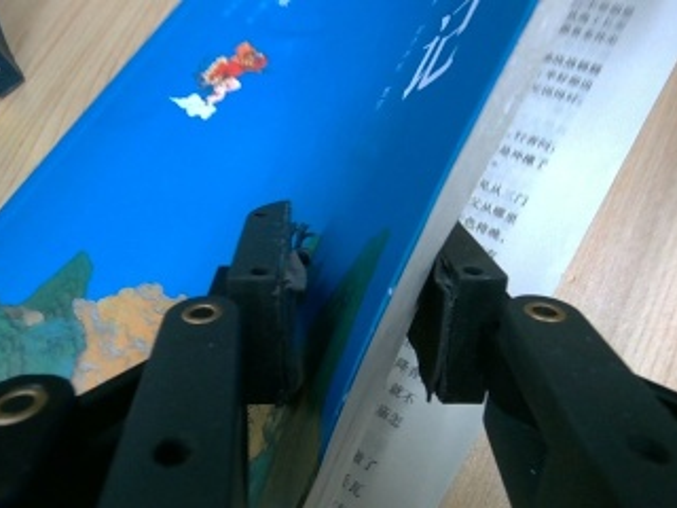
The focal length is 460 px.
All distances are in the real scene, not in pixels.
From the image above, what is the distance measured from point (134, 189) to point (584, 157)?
153 millimetres

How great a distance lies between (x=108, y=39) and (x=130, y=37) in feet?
0.038

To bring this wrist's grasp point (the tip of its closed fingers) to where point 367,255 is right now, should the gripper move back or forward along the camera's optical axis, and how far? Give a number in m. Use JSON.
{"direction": "back", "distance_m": 0.021}

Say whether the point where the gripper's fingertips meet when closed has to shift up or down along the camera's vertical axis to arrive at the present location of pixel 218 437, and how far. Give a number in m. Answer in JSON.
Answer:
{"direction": "down", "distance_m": 0.019}

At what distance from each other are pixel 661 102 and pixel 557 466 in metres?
0.163

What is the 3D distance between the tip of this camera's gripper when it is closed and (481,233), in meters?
0.064

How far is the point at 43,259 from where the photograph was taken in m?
0.140

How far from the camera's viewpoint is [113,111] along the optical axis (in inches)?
6.28

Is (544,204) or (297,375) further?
(544,204)

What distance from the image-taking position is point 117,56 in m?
0.216

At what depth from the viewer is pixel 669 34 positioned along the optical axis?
0.178 m

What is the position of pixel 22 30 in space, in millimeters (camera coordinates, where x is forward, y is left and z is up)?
(234, 168, 118)

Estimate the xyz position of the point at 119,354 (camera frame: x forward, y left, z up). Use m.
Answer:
(0.119, 0.058, -0.027)

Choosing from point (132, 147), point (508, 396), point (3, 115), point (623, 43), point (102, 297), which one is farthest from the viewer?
point (3, 115)

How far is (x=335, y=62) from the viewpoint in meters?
0.153

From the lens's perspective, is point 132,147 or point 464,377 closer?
point 464,377

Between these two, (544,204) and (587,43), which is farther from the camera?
(587,43)

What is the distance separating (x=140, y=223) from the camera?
136 mm

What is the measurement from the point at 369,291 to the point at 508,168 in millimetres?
105

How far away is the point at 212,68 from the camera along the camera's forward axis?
0.534 feet

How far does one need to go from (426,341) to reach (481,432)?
6.5 centimetres

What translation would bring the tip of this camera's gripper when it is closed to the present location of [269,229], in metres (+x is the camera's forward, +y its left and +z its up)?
(-0.015, 0.019, 0.007)

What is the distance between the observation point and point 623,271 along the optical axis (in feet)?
0.487

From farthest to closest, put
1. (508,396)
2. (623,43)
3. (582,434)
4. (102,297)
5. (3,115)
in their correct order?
1. (3,115)
2. (623,43)
3. (102,297)
4. (508,396)
5. (582,434)

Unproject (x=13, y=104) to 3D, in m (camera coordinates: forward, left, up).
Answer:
(0.214, 0.158, 0.073)

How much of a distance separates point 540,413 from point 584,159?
13.0cm

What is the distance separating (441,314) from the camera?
0.270 ft
